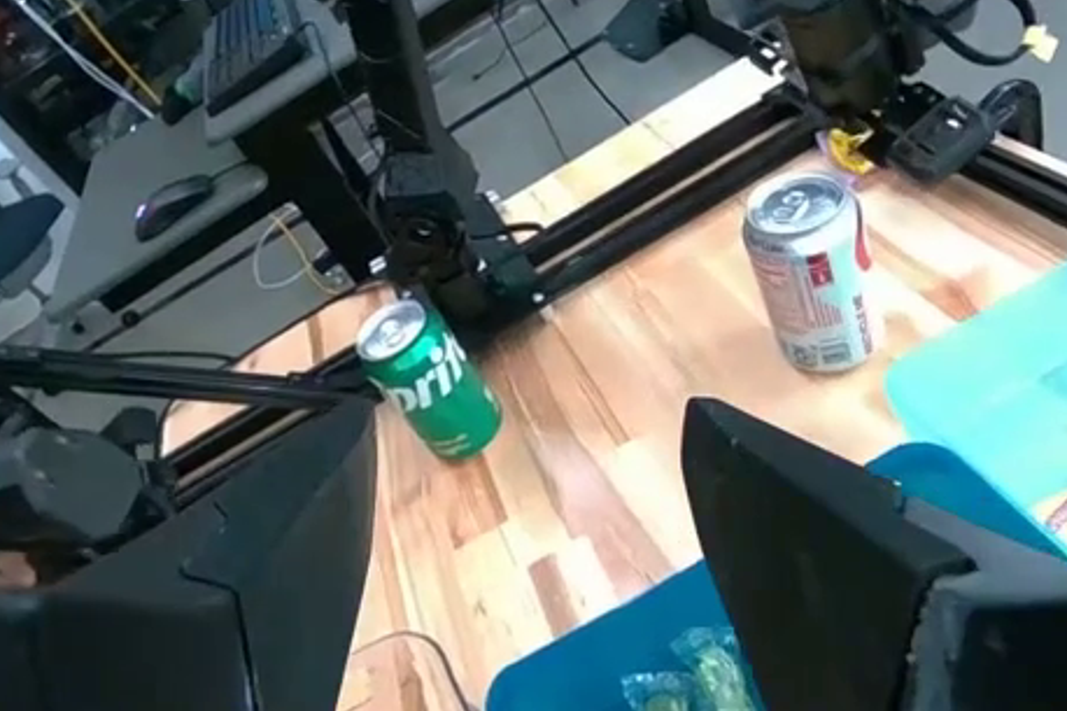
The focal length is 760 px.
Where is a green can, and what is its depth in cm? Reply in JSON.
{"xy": [420, 369], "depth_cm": 51.4}
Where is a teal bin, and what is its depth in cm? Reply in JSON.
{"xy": [555, 686], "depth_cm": 38.6}
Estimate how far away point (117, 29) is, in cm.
325.4
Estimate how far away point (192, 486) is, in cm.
69.6
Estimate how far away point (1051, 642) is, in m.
0.047
